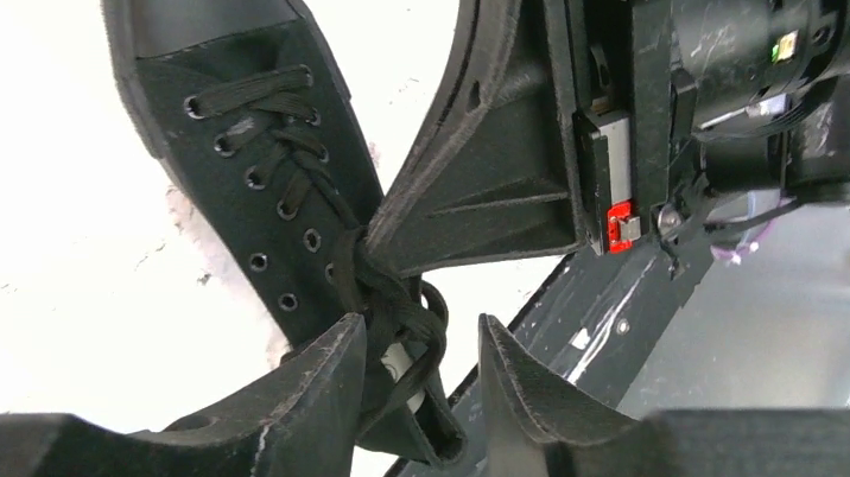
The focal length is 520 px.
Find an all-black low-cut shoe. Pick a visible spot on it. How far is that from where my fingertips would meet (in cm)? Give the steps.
Where the fingertips would meet: at (420, 325), depth ≈ 14.9 cm
All-black low-cut shoe: at (235, 96), depth ≈ 19.0 cm
Ahead = object depth − fingertip depth = 19.0 − 14.9 = 4.1 cm
Right of the fingertips ≈ -7.1 cm
Down from the fingertips ≈ -7.9 cm
Total distance = √(ahead² + right² + down²) = √(4.1² + (-7.1)² + (-7.9)²) = 11.4 cm
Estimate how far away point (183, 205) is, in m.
0.23
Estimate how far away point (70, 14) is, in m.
0.20
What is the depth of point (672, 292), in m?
0.44
